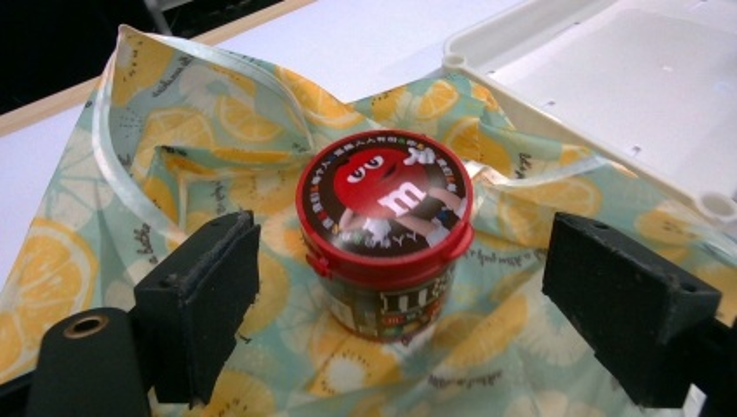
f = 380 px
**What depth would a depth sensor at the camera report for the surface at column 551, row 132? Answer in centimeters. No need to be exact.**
21

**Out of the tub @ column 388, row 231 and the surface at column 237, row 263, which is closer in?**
surface at column 237, row 263

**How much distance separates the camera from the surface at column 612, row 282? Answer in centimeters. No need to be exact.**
8

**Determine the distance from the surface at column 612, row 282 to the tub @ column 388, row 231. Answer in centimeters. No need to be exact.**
7

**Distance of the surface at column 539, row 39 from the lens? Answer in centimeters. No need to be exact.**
33

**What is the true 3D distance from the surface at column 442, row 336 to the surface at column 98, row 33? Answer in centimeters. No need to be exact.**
146

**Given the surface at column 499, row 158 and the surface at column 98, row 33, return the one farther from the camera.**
surface at column 98, row 33

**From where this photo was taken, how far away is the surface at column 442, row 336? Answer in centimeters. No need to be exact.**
18

